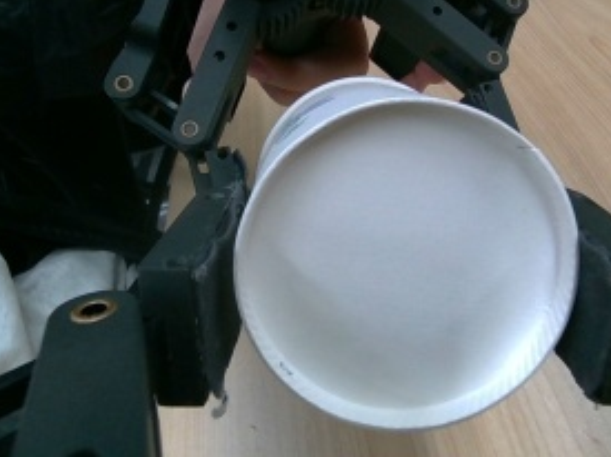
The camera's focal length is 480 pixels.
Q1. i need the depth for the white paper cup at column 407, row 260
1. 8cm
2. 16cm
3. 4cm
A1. 1

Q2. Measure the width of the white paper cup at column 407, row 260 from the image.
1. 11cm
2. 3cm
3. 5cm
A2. 3

